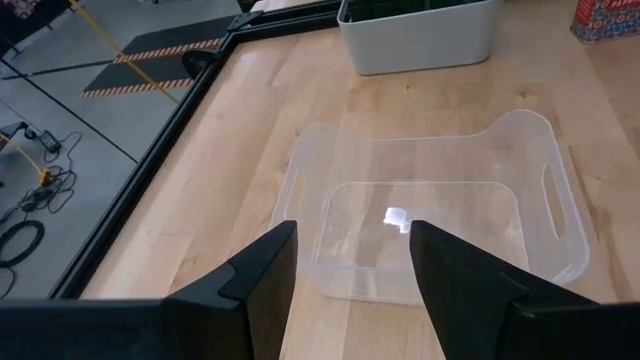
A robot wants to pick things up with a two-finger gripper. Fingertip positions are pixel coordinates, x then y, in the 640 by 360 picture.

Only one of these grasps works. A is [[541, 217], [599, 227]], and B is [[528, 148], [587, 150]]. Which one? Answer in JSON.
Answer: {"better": "A", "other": "slips"}

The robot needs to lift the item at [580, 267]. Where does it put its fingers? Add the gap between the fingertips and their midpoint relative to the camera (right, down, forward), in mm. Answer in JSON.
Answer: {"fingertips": [[541, 200], [588, 205]], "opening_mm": 33, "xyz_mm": [203, 17, 270]}

